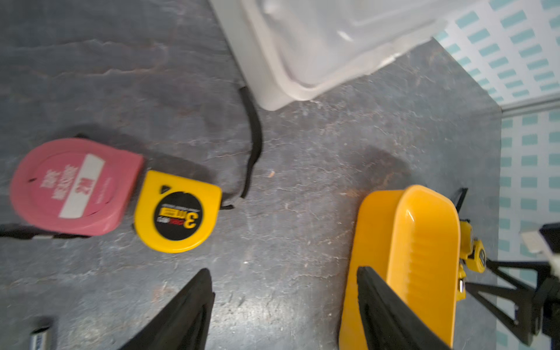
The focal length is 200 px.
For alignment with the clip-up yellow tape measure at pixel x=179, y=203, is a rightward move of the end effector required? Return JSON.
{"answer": false}
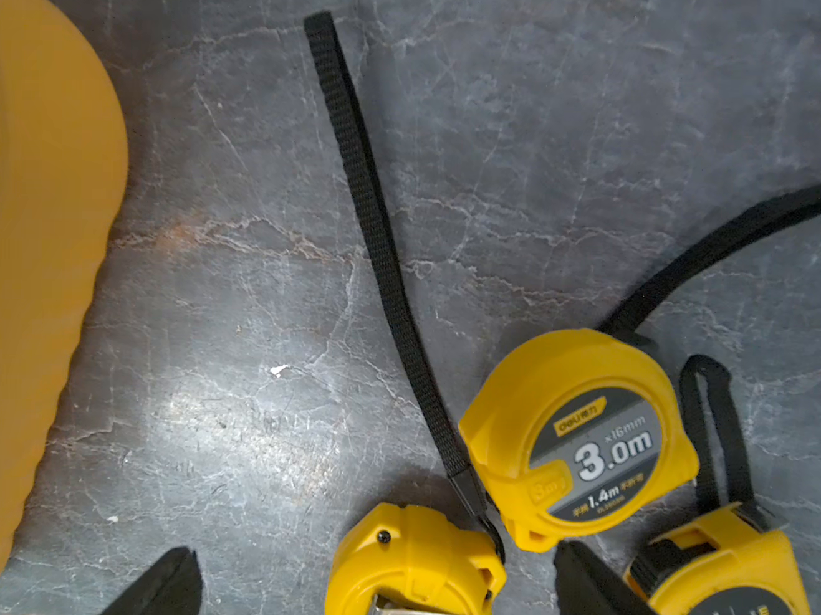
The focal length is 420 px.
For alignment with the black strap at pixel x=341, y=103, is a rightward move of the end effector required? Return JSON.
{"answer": false}
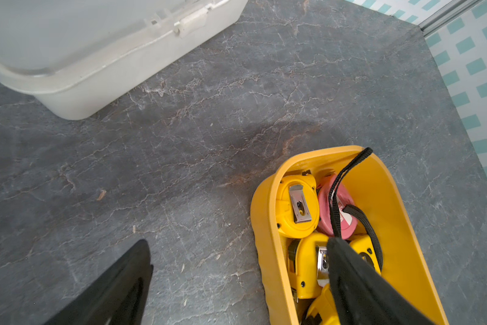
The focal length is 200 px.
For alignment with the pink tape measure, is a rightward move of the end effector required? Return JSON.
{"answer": true}
